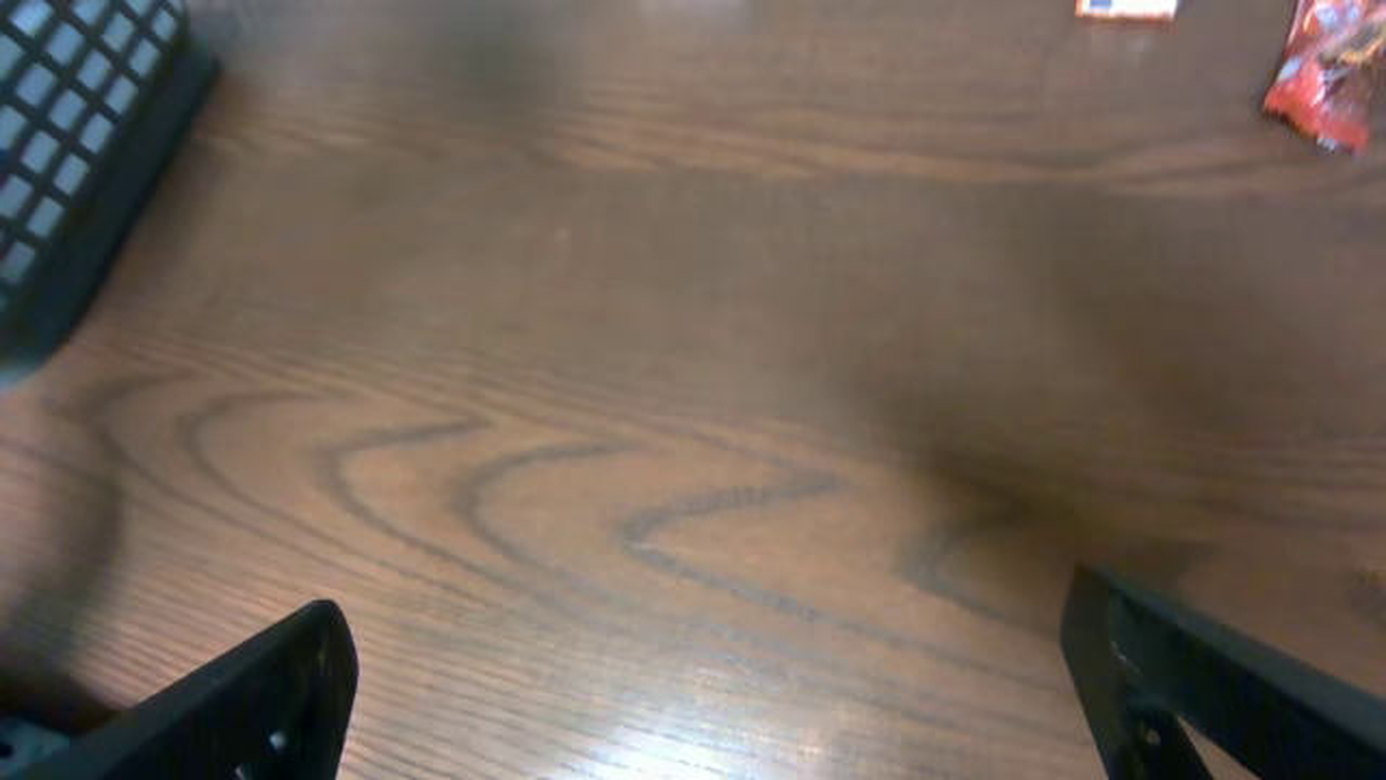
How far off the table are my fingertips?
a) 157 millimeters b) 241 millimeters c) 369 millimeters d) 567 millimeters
b
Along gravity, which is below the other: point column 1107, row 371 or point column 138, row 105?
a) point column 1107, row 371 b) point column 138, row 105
a
